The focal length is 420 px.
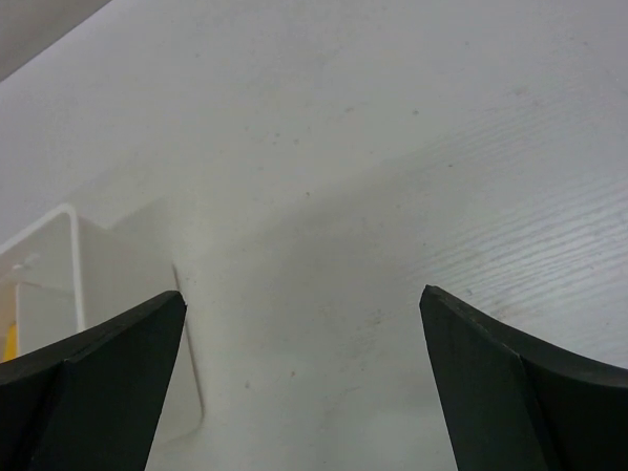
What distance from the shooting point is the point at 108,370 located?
9.6 centimetres

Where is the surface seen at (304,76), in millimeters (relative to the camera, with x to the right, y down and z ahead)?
(-8, -121, 317)

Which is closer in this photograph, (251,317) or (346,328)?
(346,328)

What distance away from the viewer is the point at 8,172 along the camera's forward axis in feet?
1.512

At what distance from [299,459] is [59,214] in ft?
0.642

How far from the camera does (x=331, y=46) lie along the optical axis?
0.314 metres

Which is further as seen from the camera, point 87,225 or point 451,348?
point 87,225

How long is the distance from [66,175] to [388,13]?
334 mm

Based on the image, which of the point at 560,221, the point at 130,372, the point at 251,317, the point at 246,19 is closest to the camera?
the point at 130,372

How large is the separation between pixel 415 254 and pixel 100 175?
30.5 cm

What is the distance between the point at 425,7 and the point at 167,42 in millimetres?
251

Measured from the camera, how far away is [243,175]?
312 millimetres

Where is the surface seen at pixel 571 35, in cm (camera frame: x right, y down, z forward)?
(14.9, -11.6, 24.0)

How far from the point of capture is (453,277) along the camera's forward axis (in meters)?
0.226

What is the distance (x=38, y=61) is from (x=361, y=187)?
47.9 centimetres

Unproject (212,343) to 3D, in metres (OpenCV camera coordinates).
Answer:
(-0.068, 0.073, 0.278)

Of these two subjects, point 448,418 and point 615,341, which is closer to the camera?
point 448,418

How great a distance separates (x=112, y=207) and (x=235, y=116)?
138mm

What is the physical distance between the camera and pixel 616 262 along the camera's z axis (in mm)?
196

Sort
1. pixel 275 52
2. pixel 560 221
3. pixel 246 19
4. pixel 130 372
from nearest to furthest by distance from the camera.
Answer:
pixel 130 372
pixel 560 221
pixel 275 52
pixel 246 19

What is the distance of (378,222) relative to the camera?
25.4 cm

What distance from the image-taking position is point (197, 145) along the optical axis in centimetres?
34.3

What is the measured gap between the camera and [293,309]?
260mm
